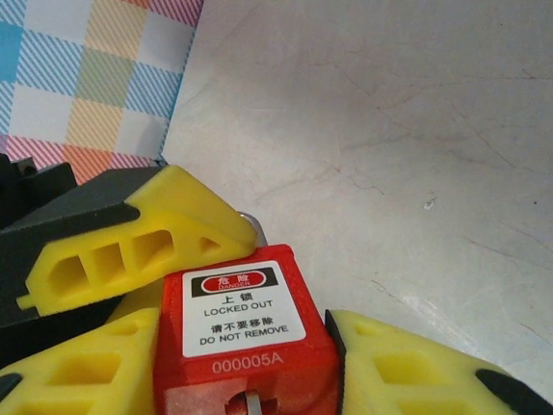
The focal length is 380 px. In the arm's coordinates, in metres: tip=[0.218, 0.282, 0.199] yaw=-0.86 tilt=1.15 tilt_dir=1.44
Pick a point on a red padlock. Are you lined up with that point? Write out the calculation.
Red padlock: pixel (243, 316)
Where the gripper would land if lowered straight down: (246, 331)
Error right in the image ≈ 0.007 m
Error up in the image ≈ 0.004 m
Image right, in the arm's axes = (cos(yaw), sin(yaw)) = (cos(-0.86), sin(-0.86)) = (0.652, -0.758)
Image up, in the arm's axes = (-sin(yaw), cos(yaw)) = (0.758, 0.652)
Move = error right × image right + error up × image up = 0.007 × (0.652, -0.758) + 0.004 × (0.758, 0.652) = (0.008, -0.003) m
New position = tip + move = (0.218, 0.282) + (0.008, -0.003) = (0.226, 0.279) m
Length of the move = √(0.008² + (-0.003)²) = 0.009 m
Lined up (within 0.02 m)? 0.009 < 0.02, so yes
